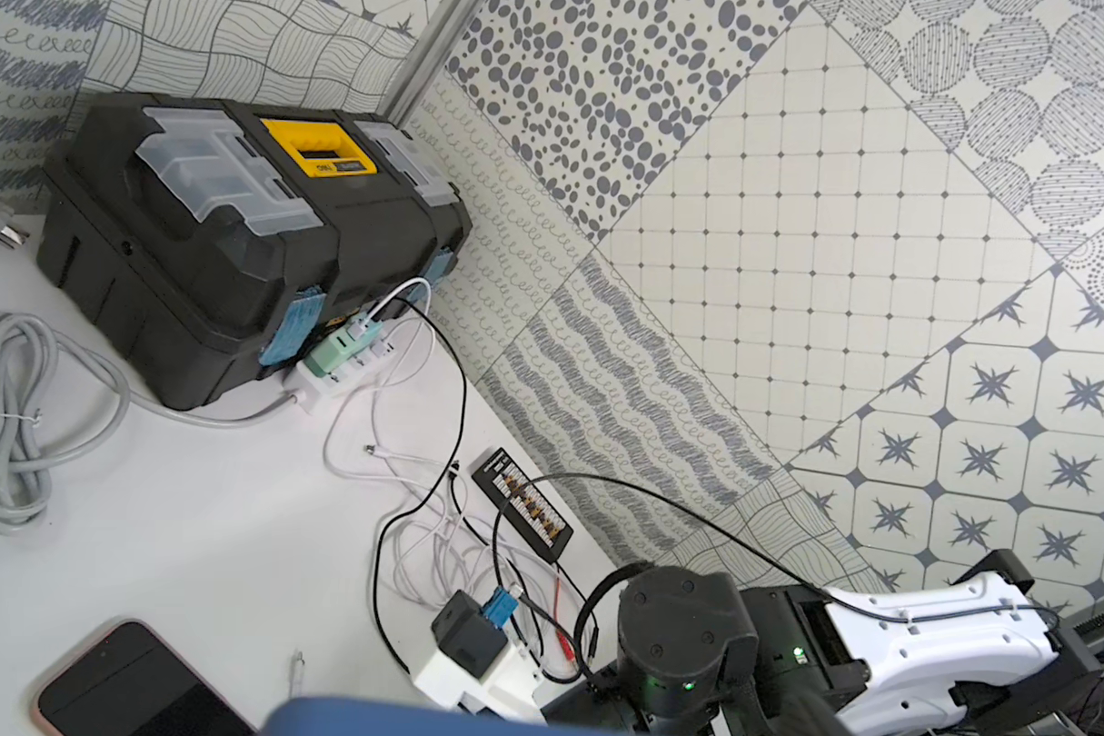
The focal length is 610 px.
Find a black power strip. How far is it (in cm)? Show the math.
Pixel: (499, 477)
Endpoints: (484, 460), (562, 550)
Span in the image = √((562 − 484)² + (550 − 460)²) = 119 px
Actual span ≈ 14.5 cm
Distance = focal length × actual span ÷ span in the image = 610 × 14.5 ÷ 119 = 74.3 cm
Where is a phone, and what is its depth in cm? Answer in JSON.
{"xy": [129, 708], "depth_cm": 38.5}
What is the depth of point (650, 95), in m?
0.751
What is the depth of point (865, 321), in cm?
70.2
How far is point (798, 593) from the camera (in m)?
0.402
